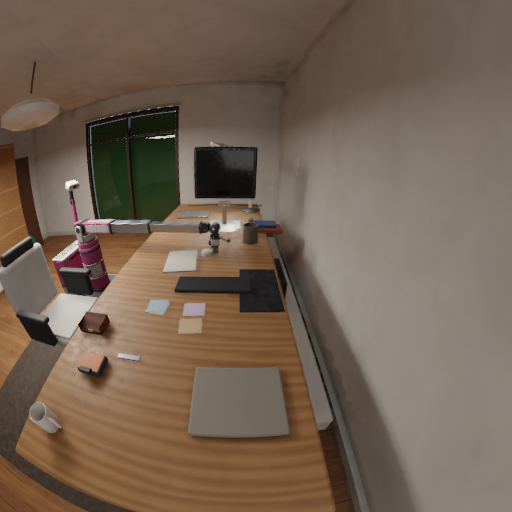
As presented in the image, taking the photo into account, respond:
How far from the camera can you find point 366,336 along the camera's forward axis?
3.316ft

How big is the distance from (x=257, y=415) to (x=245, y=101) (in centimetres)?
390.8

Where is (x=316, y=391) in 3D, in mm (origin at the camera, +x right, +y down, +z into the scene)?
(376, 842, 1176)

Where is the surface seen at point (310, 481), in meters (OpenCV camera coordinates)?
(0.157, 0.648, 0.392)

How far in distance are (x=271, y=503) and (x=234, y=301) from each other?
94.6 cm

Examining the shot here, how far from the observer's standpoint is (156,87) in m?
2.76

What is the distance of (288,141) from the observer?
281.7 cm

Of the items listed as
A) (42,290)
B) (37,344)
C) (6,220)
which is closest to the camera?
(42,290)

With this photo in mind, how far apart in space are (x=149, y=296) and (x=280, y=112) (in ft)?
11.30

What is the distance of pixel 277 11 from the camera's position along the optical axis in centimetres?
93.9

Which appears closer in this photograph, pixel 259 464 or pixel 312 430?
pixel 259 464

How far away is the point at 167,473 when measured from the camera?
0.39m

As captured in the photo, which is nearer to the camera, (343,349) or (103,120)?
(343,349)

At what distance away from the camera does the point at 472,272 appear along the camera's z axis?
1.395 feet

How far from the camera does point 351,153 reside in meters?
1.16

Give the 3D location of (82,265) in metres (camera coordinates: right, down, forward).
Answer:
(-1.782, 0.098, 1.810)

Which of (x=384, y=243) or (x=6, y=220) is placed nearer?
(x=384, y=243)

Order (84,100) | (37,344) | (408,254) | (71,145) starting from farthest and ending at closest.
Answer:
1. (71,145)
2. (84,100)
3. (37,344)
4. (408,254)

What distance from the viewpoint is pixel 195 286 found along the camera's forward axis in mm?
1224

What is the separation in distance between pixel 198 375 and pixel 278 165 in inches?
139.27

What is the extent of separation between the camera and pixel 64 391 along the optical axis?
1.735ft

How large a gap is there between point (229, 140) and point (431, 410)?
12.853 ft

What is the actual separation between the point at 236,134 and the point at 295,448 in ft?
12.62
